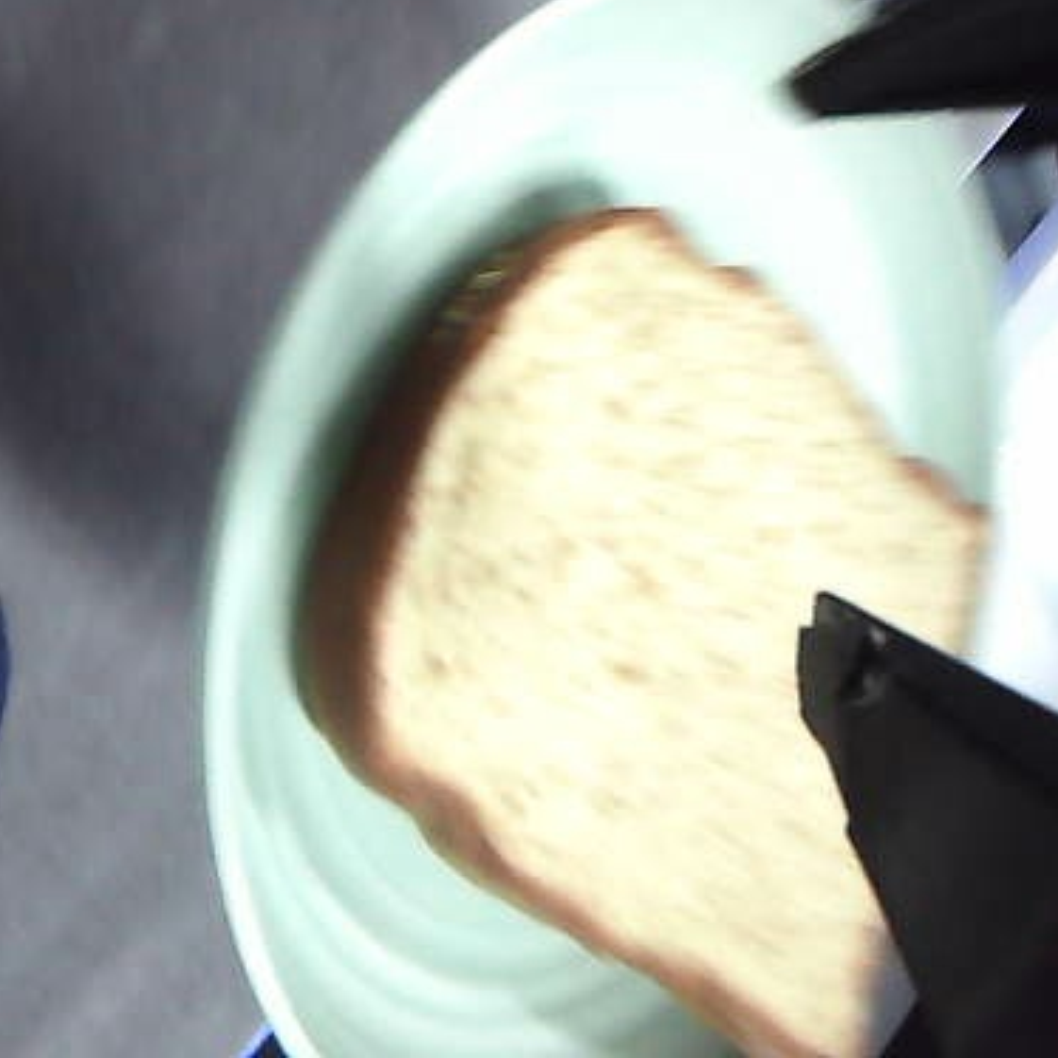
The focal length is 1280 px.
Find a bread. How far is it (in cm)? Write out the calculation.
Pixel: (603, 493)
Opposite edges: (511, 897), (841, 380)
Size in pixels = sqrt((841 - 511)^2 + (897 - 380)^2) = 613 px
True size: about 11.3 cm
Distance = focal length * true size / size in pixels = 1280 * 11.3 / 613 = 23.6 cm
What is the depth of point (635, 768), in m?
0.22
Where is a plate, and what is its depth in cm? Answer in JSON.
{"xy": [629, 94], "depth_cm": 22.2}
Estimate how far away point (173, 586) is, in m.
0.36
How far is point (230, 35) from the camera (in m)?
0.36
